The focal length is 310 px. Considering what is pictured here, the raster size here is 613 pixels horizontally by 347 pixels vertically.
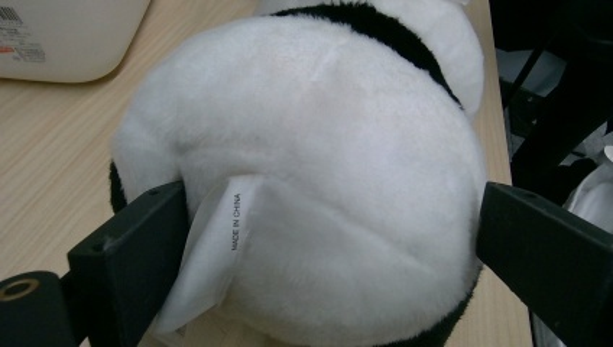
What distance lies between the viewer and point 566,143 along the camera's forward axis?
44.4 cm

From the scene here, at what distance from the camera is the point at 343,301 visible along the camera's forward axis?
7.0 centimetres

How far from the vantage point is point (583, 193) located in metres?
0.31

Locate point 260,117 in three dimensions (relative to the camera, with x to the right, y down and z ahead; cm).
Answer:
(-1.0, -1.3, 7.1)

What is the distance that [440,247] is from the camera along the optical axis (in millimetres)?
74

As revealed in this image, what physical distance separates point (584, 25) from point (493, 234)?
1.316 feet

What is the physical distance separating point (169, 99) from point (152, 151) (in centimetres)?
1.4

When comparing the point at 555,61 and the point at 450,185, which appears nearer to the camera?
the point at 450,185

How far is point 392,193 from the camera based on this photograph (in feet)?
0.23

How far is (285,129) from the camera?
0.229 ft

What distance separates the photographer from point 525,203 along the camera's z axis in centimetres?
6.7

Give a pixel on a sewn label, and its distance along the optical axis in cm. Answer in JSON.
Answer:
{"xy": [217, 253], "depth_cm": 6.9}

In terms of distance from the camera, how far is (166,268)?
0.229ft

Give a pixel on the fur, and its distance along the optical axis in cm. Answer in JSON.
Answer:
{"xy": [318, 145], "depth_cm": 6.9}

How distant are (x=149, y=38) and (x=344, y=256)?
0.910 feet

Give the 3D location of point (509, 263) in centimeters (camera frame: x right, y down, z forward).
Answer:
(4.6, 2.0, 7.1)

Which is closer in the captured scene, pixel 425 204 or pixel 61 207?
pixel 425 204

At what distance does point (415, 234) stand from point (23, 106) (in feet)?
0.86
